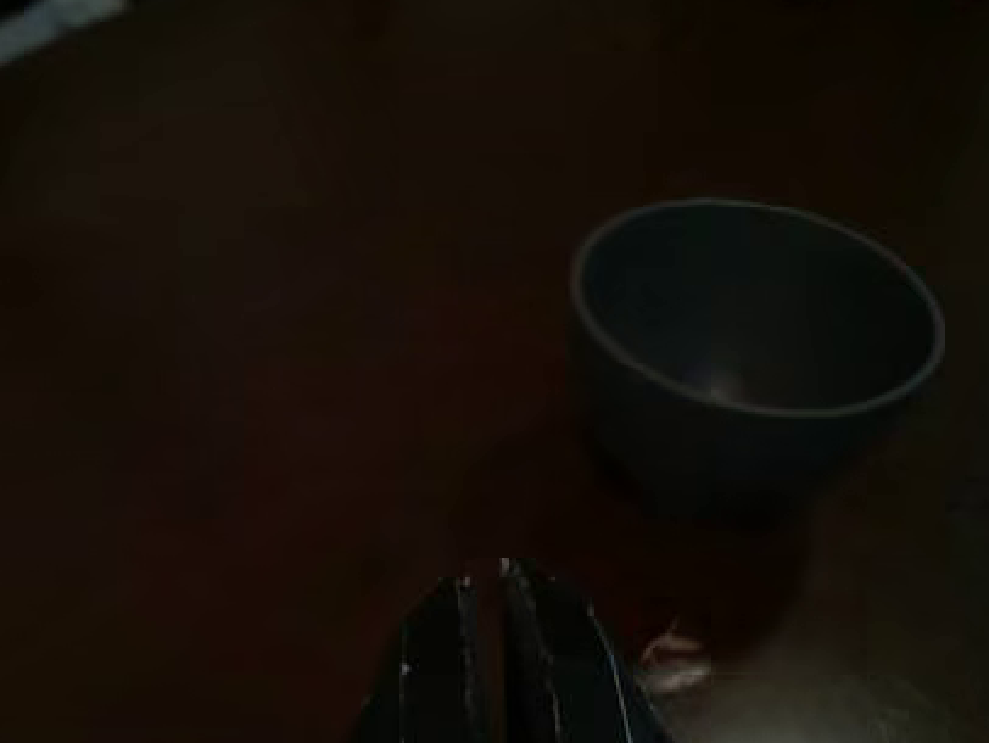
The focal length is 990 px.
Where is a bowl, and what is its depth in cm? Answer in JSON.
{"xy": [753, 347], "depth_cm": 27.0}
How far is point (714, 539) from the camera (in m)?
0.250
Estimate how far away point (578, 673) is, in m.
0.086
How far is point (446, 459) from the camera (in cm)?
27.2
